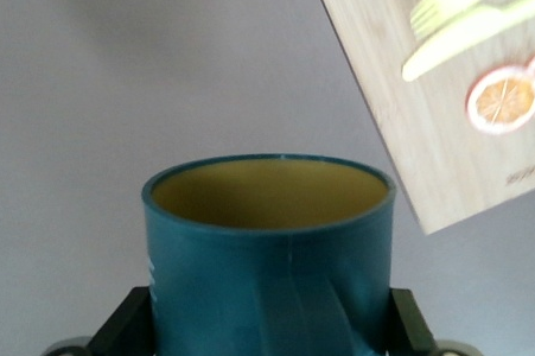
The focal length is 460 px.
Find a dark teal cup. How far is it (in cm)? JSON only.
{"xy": [271, 243], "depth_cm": 10.6}
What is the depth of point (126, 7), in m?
0.310
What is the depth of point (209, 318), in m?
0.110
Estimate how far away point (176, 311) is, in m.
0.116
